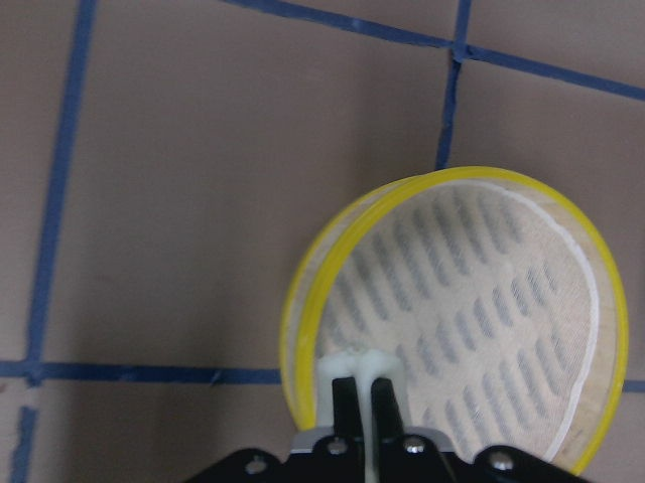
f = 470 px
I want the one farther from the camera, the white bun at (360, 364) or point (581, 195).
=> It would be point (581, 195).
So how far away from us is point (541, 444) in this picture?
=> About 29.8 cm from the camera.
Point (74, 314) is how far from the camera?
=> Around 27.8 cm.
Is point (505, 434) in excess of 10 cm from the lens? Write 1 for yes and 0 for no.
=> 1
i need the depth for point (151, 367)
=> It's 29.0 cm away.
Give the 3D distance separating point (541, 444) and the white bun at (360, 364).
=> Roughly 20.1 cm in a straight line.
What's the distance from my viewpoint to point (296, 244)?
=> Looks like 31.1 cm.
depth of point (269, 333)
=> Around 30.8 cm.
